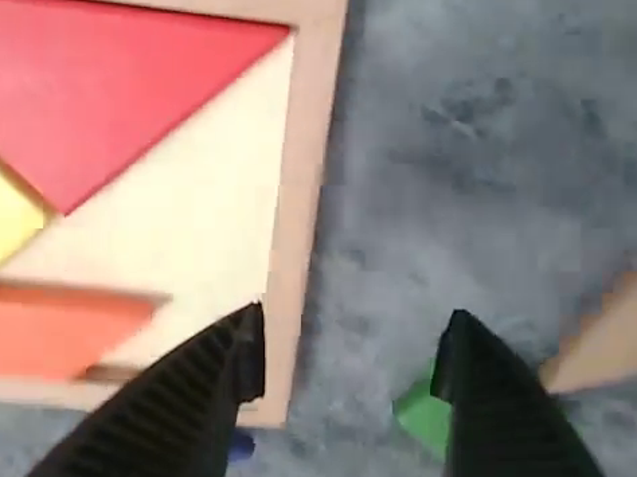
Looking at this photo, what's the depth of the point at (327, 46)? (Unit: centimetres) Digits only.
13.4
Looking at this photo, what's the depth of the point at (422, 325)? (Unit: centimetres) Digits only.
17.6
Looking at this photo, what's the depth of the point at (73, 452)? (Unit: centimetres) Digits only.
8.4
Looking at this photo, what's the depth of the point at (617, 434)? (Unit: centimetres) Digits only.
19.2
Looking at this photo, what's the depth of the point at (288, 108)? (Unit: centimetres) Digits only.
14.1
